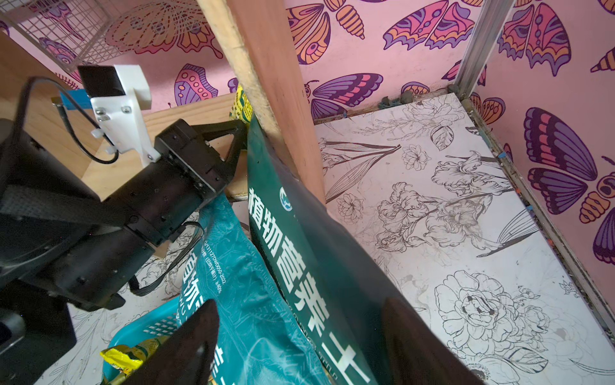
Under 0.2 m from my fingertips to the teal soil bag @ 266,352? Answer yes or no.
yes

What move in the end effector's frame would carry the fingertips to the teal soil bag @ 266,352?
left 0.027 m, down 0.082 m, forward 0.028 m

